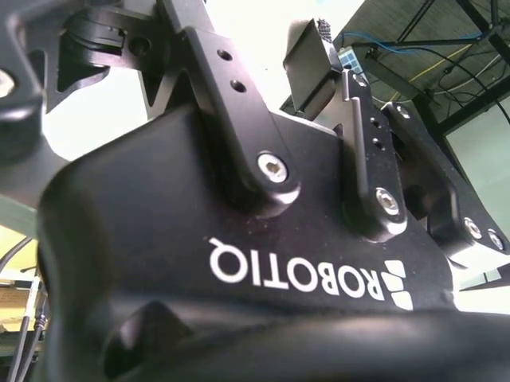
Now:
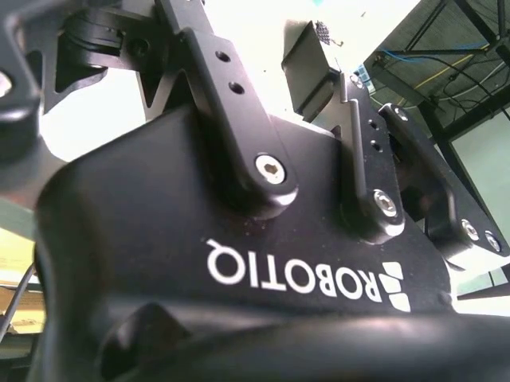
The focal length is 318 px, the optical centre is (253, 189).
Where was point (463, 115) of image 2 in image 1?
[459, 110]
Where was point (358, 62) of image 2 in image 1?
hidden
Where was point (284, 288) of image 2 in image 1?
moved
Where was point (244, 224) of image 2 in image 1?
moved
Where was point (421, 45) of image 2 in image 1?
[413, 36]
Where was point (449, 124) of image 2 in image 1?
[445, 118]
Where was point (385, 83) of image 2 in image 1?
[378, 76]
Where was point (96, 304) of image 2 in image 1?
on the gripper
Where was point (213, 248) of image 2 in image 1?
moved
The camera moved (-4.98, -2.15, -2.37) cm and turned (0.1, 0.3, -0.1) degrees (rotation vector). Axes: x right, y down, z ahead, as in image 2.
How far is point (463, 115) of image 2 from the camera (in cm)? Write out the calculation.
Match in image 1: (459, 110)
Lens distortion: small
Without the rotation = (459, 110) rotated by (-0.1, -0.3, 0.1) degrees = (457, 111)
Shift in x = 457 - 463 = -6 px, too small to triangulate
Depth by eye ≈ 163.2 cm
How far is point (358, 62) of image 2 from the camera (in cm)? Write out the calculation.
Match in image 1: hidden, so can't triangulate
Depth by eye ≈ 37.4 cm
